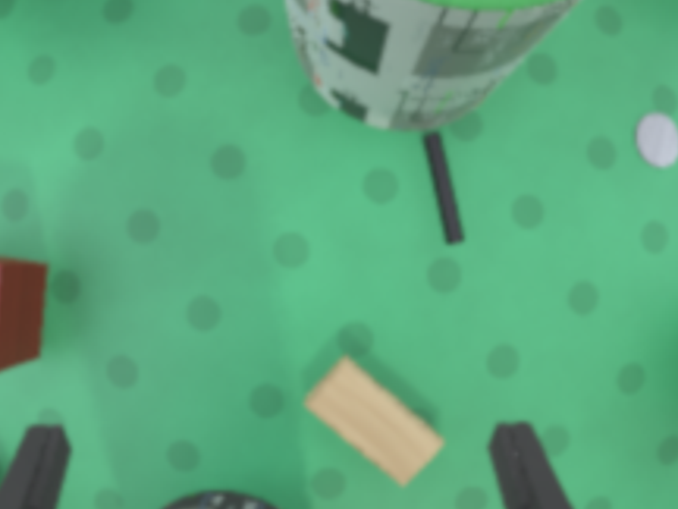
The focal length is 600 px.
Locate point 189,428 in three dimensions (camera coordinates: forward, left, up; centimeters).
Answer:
(19.7, 5.0, -6.0)

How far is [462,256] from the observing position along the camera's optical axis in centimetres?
19.8

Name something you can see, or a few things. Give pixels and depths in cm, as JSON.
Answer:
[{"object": "block", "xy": [375, 419], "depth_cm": 18.7}, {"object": "coin", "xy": [657, 139], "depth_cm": 19.7}]

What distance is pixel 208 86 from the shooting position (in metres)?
0.197

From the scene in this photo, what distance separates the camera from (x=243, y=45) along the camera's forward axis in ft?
0.646

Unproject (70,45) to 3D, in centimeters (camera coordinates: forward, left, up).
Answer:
(19.6, 9.7, 7.7)

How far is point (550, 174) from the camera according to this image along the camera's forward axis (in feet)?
0.652

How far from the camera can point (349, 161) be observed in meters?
0.198

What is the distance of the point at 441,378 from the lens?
0.650 ft

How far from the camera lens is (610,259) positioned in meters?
0.199

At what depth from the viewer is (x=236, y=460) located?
0.197 metres
